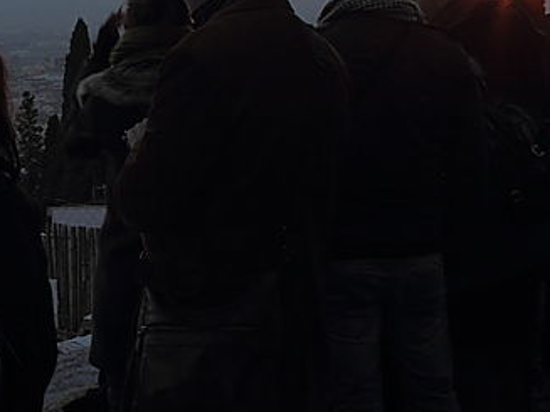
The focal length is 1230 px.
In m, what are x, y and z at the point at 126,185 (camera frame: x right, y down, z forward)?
(-0.34, -0.05, 2.79)

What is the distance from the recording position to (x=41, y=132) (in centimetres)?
4956

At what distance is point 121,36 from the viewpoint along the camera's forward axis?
3.97 meters

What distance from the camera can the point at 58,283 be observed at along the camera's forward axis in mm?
15336

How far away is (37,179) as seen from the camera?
43.8 metres

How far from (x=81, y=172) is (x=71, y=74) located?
11.4 ft

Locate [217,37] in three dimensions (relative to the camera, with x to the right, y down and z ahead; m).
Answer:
(-0.13, -0.39, 2.83)

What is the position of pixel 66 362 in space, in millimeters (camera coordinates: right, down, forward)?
(-1063, 800, 6232)

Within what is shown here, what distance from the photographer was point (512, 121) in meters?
4.40

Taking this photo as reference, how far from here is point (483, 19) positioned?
4548mm

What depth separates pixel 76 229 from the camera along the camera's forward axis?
15.2 m

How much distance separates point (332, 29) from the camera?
373 centimetres

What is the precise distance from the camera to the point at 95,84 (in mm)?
3902
